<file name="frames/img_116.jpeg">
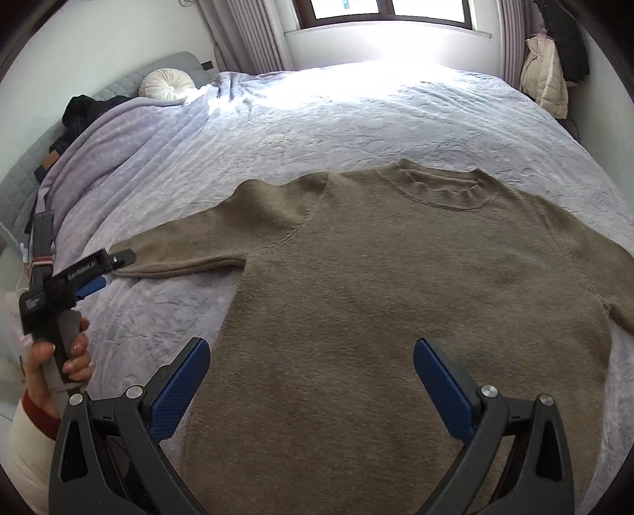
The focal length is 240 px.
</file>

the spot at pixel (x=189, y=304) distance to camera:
26.2cm
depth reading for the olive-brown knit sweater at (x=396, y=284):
20.9cm
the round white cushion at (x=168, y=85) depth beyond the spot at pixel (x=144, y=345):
65.9cm
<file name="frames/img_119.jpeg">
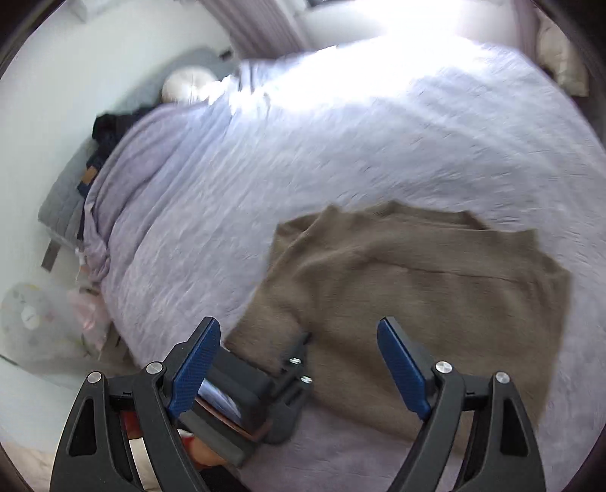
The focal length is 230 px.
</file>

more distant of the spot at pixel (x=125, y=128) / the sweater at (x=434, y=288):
The spot at pixel (x=125, y=128)
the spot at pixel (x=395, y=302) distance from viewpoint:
24.8cm
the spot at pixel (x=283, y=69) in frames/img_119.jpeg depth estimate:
104.5cm
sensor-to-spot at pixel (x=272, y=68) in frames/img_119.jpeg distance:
108.7cm
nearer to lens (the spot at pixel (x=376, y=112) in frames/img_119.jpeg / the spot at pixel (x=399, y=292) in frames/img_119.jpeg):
The spot at pixel (x=399, y=292) in frames/img_119.jpeg
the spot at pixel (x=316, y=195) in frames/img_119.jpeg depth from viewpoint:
42.1cm
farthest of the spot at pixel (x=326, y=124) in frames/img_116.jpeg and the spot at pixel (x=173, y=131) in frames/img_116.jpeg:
The spot at pixel (x=173, y=131) in frames/img_116.jpeg
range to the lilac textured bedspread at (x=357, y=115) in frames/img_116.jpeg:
48.5cm
